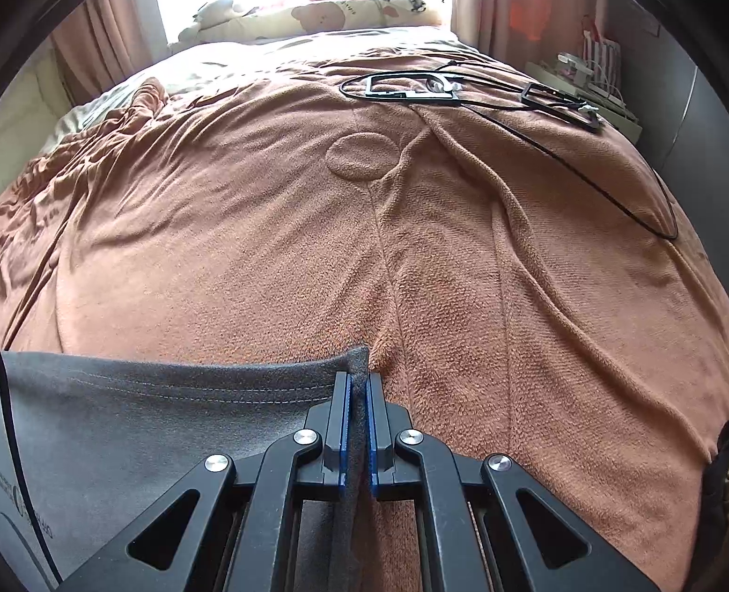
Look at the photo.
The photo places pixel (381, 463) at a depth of 73 mm.
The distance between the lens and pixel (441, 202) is 169 mm.
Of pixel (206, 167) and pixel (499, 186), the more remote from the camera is pixel (206, 167).
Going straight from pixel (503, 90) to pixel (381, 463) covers 359 mm.
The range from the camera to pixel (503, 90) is 244 mm.
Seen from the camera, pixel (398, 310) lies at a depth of 133 mm.
